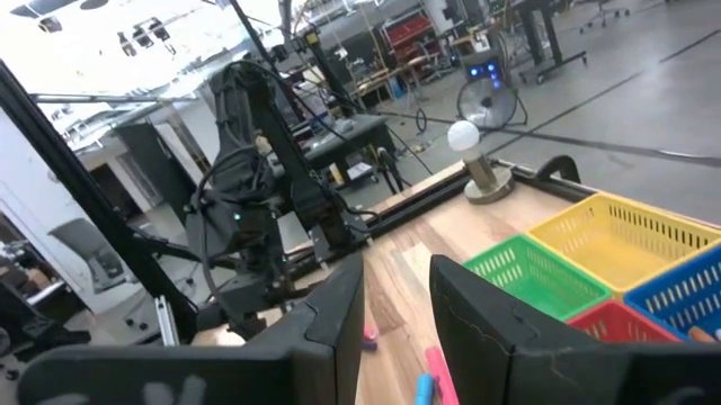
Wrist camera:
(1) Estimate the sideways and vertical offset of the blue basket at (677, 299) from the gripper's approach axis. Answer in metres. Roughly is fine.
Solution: Right by 0.27 m, down by 0.13 m.
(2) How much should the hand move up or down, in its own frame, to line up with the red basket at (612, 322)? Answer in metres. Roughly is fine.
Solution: Down by 0.15 m.
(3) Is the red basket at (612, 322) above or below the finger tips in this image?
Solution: Below.
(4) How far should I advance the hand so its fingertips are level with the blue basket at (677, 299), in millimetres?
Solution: 173 mm.
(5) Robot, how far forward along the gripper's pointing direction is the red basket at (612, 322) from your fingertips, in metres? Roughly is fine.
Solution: 0.16 m.
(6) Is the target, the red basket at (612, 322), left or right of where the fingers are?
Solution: Right.
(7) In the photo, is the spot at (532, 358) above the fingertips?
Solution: No.
